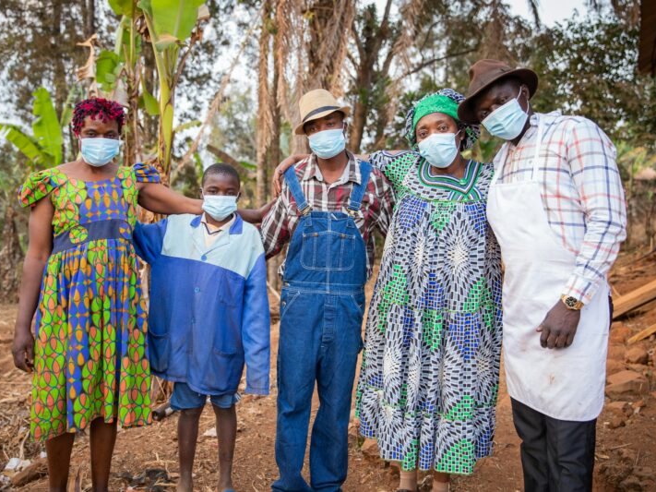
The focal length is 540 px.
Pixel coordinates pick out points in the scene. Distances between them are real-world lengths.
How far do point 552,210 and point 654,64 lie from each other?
372cm

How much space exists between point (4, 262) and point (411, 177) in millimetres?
10875

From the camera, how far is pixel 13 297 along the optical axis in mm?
11147

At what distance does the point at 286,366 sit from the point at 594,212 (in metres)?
1.57

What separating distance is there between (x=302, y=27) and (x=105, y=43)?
24.8 feet

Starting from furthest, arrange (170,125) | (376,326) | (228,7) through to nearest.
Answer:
(228,7) → (170,125) → (376,326)

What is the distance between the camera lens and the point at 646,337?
5236 millimetres

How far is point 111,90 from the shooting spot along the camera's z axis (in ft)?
16.5

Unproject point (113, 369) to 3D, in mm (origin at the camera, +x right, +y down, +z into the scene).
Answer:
(-968, 559, 2405)

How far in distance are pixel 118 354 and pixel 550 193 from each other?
202cm

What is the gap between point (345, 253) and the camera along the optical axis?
8.67 feet

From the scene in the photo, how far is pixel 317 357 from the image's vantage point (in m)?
2.69

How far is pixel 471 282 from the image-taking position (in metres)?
2.50

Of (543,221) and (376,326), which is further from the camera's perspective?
(376,326)

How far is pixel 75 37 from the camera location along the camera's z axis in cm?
1160

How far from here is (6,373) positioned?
5.82 m

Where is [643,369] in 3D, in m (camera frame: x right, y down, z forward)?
(2.68, 1.05, 4.60)

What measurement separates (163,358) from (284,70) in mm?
4349

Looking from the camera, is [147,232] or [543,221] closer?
[543,221]

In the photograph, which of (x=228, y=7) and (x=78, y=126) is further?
(x=228, y=7)

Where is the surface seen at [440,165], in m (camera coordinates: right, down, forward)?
(0.55, -0.39, 2.61)

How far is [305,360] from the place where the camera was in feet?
8.74

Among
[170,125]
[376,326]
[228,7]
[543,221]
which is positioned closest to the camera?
[543,221]
